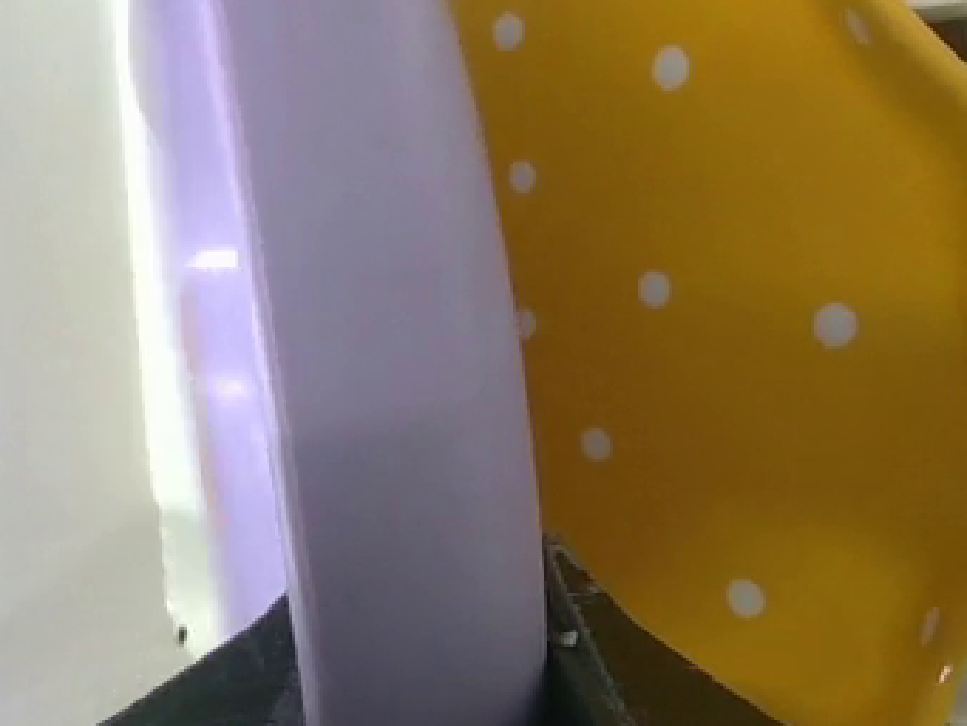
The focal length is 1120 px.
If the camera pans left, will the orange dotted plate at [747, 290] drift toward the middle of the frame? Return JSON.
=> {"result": "no"}
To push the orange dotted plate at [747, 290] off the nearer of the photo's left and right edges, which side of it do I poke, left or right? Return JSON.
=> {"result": "left"}
